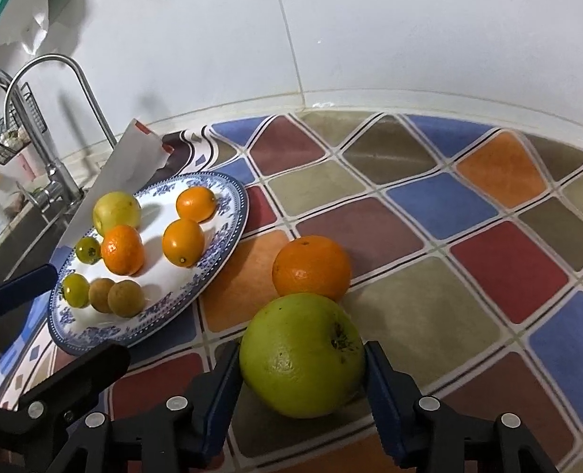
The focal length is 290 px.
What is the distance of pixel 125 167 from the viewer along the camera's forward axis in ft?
1.054

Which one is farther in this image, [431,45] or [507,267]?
[431,45]

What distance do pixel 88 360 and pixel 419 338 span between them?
14.7 cm

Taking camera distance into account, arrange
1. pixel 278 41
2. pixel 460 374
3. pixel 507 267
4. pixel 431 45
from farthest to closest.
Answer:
pixel 278 41, pixel 431 45, pixel 507 267, pixel 460 374

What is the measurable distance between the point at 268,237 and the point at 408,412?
16.0 cm

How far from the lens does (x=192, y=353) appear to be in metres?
0.151

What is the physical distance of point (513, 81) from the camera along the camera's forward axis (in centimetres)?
17.8

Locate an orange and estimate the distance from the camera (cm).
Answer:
[312, 268], 13.9 cm

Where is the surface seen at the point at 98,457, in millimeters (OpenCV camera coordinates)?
(-49, 52, 44)

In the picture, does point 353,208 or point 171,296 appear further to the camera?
point 353,208

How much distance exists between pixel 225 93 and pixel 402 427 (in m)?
0.358

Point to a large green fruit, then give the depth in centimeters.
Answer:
[298,355], 8.9 centimeters

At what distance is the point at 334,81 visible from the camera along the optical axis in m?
0.263

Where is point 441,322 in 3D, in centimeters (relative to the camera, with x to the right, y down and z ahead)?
(7.8, 4.3, 13.2)

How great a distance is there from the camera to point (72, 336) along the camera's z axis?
0.167 metres

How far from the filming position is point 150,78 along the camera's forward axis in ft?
1.087

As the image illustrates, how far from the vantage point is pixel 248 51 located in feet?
0.879

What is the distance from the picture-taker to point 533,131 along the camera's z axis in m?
0.181

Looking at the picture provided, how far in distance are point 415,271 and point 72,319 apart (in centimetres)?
26.0
